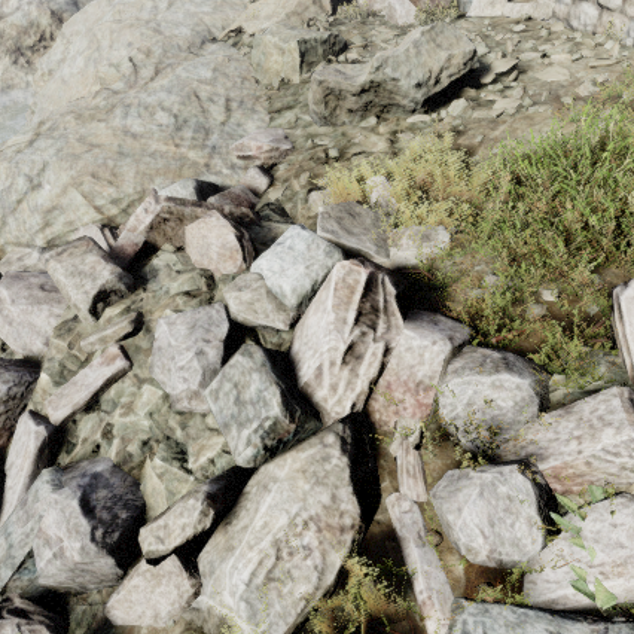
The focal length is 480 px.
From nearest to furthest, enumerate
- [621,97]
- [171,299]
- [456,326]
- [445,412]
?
[445,412] → [456,326] → [171,299] → [621,97]

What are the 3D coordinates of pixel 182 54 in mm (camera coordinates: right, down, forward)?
(-1695, -3315, 5756)

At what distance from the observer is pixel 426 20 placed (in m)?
4.94

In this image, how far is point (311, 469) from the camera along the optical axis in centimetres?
190

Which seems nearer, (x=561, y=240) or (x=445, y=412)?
(x=445, y=412)

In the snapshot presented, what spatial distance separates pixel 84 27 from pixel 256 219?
732 centimetres

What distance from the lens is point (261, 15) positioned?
609 cm

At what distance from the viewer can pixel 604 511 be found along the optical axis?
1.53 meters

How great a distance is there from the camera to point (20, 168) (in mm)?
3865

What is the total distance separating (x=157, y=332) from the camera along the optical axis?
244 centimetres

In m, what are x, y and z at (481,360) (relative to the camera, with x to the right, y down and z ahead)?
(0.65, 0.17, 1.91)

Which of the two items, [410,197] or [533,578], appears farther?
[410,197]

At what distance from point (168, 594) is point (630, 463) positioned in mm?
1725

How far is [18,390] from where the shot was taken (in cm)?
261

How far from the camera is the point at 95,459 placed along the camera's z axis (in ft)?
7.76

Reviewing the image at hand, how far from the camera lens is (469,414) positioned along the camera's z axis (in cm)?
182

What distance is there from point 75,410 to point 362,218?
1846 mm

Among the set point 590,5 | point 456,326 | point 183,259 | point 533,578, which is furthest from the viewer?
point 590,5

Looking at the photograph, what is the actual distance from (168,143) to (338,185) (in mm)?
1823

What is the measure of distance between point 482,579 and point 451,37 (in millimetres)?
3455

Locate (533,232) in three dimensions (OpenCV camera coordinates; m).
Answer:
(1.13, -0.45, 2.49)

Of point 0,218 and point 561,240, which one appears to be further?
point 0,218

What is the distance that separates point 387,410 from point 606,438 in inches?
32.0
